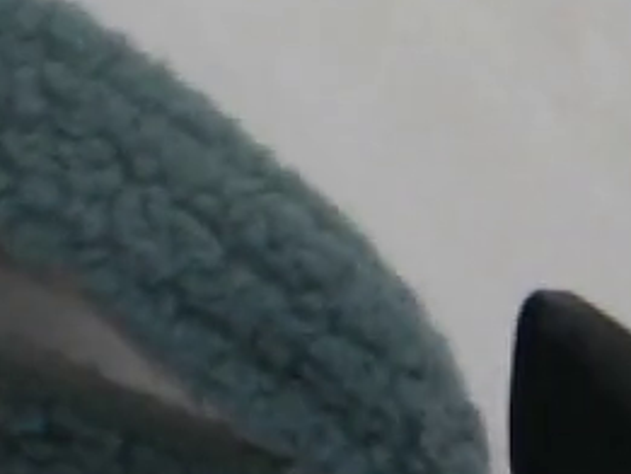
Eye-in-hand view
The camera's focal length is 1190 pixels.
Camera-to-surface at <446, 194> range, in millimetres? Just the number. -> 196
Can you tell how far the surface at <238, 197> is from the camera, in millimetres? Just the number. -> 151
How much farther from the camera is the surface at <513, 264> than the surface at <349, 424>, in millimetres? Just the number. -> 43
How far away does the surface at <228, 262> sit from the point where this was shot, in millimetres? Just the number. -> 150
